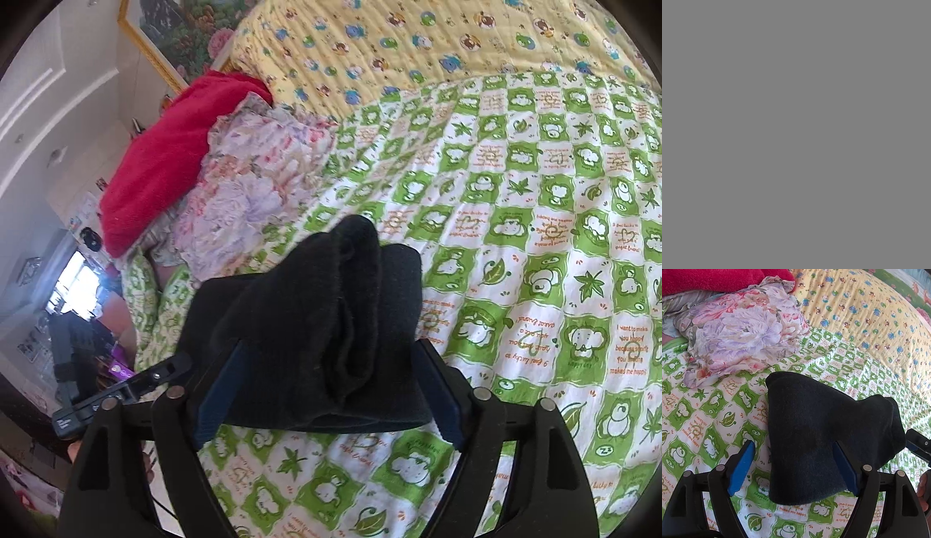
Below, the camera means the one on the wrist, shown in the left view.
Q: Compute the norm of the vector from the pants @ column 322, row 323 to pixel column 370, row 301.
A: That's roughly 3.1 centimeters.
Q: distance from camera to the pants @ column 322, row 323?
A: Somewhere near 12.1 centimeters.
Q: 40 centimeters: is pixel column 504, row 126 farther than that from the camera?
A: No
Q: Can you tell how far pixel column 378, row 458 is from the camera?
A: I'd say 12.8 centimeters.
Q: Tell me how far into the scene pixel column 370, row 301 sits, measured from the camera.
A: About 13.5 centimeters from the camera.
